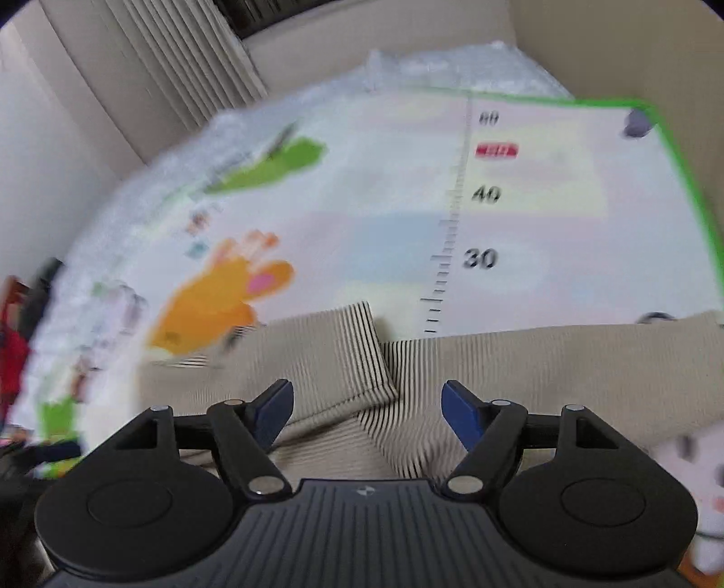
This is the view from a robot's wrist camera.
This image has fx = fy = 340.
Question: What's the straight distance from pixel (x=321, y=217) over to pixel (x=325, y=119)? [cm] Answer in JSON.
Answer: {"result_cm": 36.4}

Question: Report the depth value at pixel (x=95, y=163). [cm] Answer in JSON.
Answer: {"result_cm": 121.2}

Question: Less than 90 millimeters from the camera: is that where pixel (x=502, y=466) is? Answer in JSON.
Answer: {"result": true}

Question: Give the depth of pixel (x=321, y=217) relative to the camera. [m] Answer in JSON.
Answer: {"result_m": 0.417}

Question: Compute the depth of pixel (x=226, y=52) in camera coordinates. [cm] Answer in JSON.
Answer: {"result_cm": 135.5}

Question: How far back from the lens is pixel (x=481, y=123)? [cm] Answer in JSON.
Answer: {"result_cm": 43.5}

